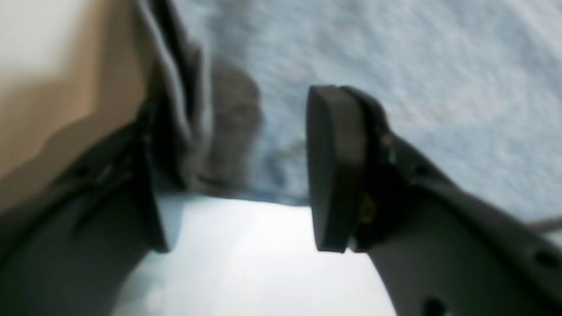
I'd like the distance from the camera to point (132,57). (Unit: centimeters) About 11.7 cm
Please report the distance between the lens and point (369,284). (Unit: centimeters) About 16.9 cm
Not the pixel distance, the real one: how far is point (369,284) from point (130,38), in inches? About 5.2 in
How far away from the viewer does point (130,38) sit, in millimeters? About 116 mm
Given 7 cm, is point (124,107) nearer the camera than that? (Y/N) N
